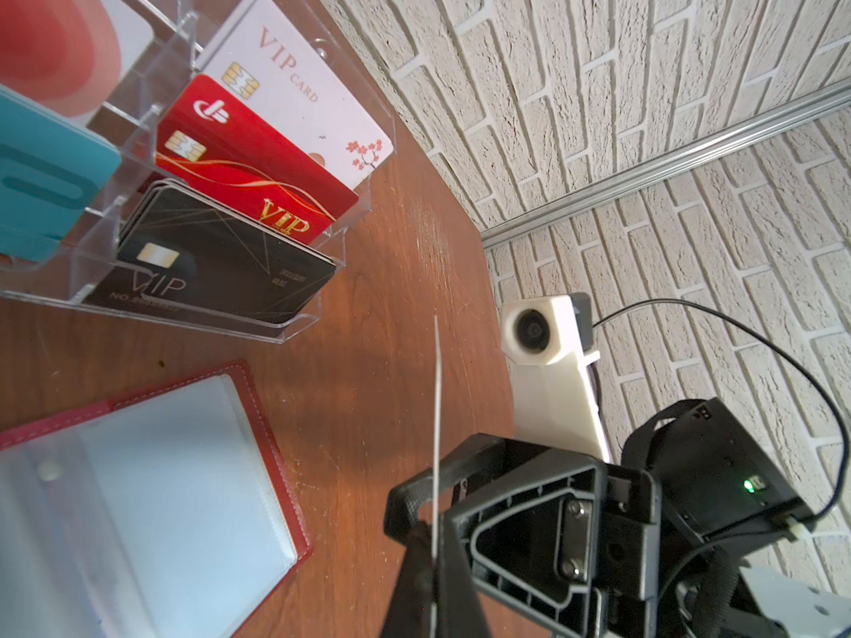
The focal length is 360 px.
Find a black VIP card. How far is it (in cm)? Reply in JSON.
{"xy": [215, 264], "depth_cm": 15.0}
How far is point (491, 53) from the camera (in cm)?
48.3
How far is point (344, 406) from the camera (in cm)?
25.5
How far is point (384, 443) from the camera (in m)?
0.287
